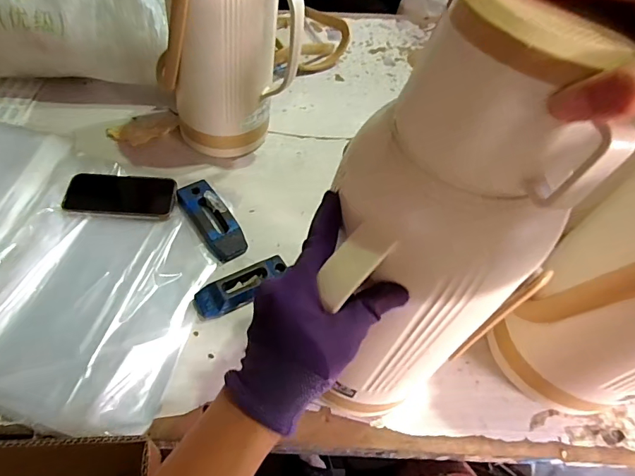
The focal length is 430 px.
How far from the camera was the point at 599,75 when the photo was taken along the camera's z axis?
0.193 metres

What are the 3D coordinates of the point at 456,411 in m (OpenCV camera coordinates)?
(0.155, 0.200, 0.530)

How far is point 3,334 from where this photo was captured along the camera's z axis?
1.552 ft

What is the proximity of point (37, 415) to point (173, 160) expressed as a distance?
424 millimetres

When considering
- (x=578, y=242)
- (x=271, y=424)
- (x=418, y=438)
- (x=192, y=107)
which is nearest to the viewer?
(x=271, y=424)

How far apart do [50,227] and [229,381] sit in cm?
42.8

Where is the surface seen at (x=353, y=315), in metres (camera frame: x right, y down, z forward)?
(0.022, 0.051, 0.291)

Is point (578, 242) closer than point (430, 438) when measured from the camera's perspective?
Yes

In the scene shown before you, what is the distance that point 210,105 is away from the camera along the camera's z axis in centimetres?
62.5

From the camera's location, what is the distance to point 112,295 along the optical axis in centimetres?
53.3

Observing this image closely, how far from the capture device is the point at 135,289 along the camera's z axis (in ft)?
1.788

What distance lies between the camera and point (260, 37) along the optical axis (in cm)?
56.9

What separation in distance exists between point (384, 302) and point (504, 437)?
335 mm

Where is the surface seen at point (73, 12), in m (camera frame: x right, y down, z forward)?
(-0.400, -0.370, 0.644)

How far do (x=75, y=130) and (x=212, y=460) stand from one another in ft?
2.154

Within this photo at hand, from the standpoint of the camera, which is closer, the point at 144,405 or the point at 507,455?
the point at 144,405

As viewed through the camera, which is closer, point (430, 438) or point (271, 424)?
point (271, 424)

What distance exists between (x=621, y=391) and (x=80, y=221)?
2.243ft

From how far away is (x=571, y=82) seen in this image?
202mm

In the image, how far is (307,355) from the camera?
27.5 centimetres

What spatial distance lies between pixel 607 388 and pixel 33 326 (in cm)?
64.9

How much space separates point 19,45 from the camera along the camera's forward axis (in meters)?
0.641

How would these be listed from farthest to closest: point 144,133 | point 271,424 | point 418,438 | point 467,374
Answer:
point 144,133, point 467,374, point 418,438, point 271,424
